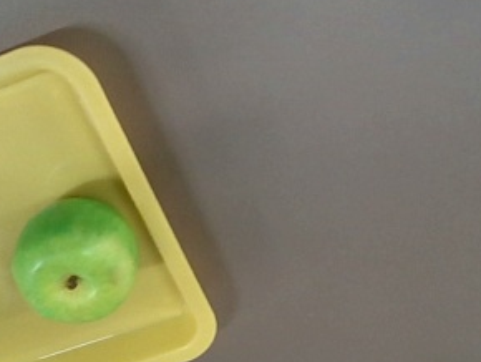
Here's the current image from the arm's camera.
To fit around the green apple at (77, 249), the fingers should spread 0.078 m.
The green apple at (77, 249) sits 0.396 m from the camera.
